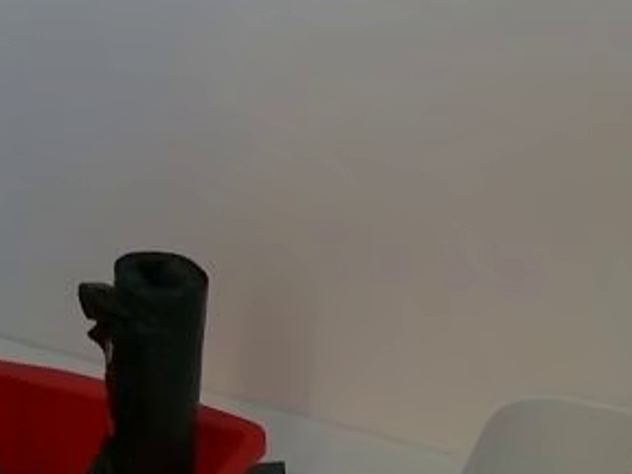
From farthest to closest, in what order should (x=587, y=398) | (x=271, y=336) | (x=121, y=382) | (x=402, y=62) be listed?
(x=271, y=336)
(x=587, y=398)
(x=402, y=62)
(x=121, y=382)

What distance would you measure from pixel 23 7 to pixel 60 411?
0.758 ft

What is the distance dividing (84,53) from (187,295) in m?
0.211

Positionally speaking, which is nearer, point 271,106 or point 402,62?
point 402,62

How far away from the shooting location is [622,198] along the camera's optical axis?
1.350ft

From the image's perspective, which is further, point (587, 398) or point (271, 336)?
point (271, 336)

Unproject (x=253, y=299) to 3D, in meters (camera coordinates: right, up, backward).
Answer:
(-0.037, -0.038, -0.544)

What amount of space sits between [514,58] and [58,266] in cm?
34.6

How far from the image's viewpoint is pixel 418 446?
53.6 centimetres

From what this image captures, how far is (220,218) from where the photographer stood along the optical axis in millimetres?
528

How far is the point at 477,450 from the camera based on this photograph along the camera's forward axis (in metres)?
0.354

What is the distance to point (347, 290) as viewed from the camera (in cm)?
51.0

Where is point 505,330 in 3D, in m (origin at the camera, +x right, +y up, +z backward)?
(0.106, -0.052, -0.474)

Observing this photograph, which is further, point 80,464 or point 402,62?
point 80,464

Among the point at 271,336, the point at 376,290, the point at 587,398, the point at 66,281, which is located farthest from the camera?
the point at 66,281

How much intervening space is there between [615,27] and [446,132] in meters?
0.101

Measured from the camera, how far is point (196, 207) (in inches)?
20.95

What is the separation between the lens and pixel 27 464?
0.510 meters

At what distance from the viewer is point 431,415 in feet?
1.717

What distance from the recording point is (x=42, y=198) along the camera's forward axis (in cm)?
58.4

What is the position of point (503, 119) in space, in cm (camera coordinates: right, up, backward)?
(9.4, 5.9, -42.2)

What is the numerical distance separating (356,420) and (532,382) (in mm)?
123

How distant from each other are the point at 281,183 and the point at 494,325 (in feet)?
0.474
